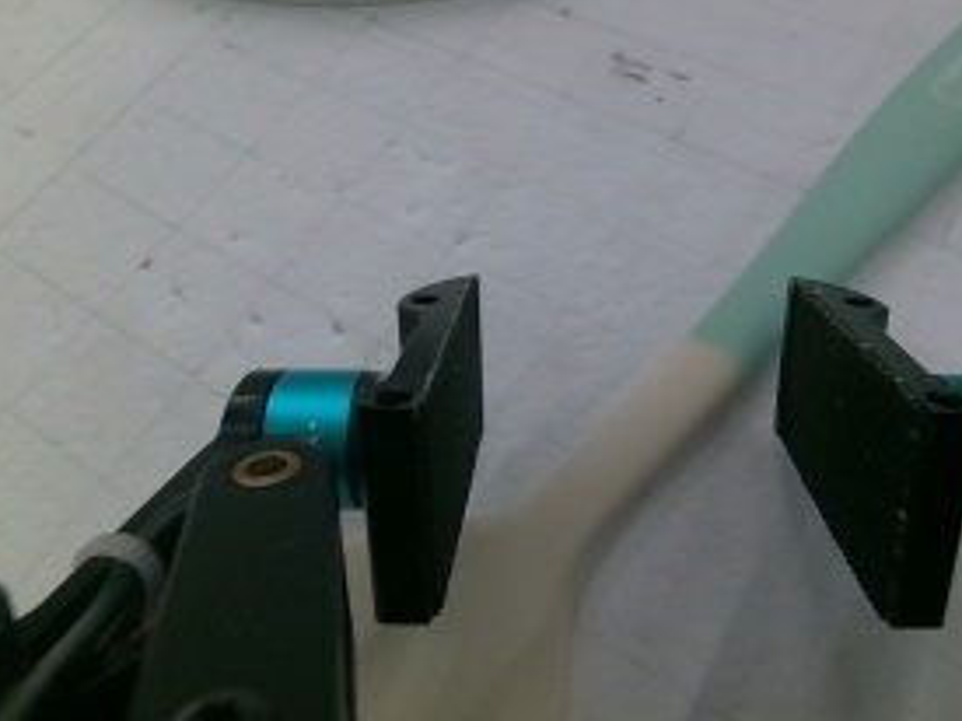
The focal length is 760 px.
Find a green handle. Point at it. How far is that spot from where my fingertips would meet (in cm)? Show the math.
Where the fingertips would meet: at (624, 350), depth ≈ 11.4 cm
Green handle: at (928, 131), depth ≈ 12.5 cm
Ahead = object depth - fingertip depth = 12.5 - 11.4 = 1.1 cm
Right of the fingertips ≈ 5.1 cm
Down from the fingertips ≈ -3.6 cm
Straight-line distance = √(ahead² + right² + down²) = √(1.1² + 5.1² + (-3.6)²) = 6.3 cm
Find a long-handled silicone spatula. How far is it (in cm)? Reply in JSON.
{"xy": [474, 666], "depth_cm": 9.8}
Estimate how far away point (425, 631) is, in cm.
10.0
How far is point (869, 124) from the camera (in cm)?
13.1
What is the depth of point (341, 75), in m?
0.15
